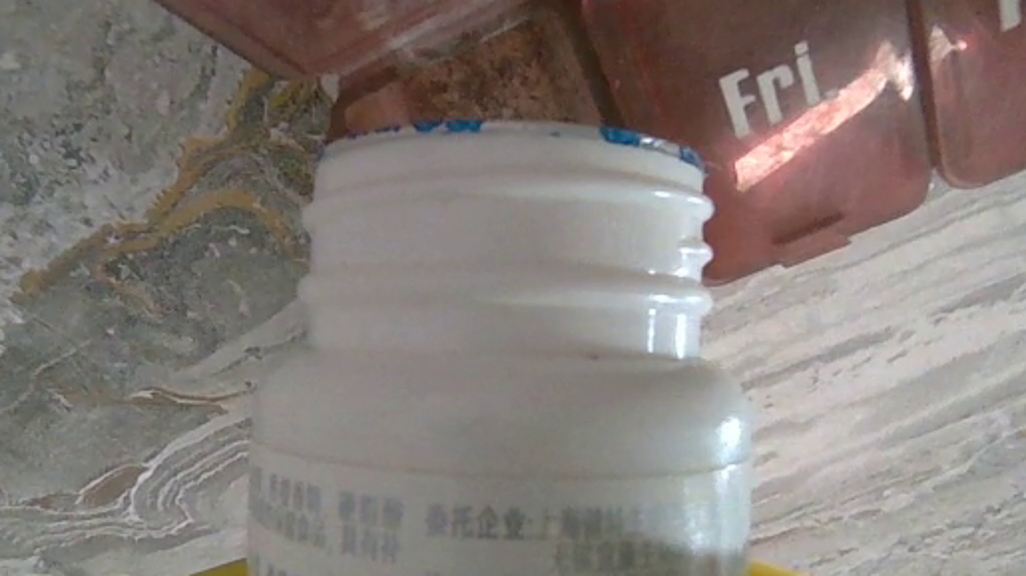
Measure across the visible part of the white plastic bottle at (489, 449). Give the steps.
Physical size ≈ 4.2 cm
Opposite edges: (254, 449), (748, 449)
Apparent size = 748 - 254 = 494 px
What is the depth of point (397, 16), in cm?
6.9
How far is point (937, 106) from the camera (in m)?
0.078
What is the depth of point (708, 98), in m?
0.077
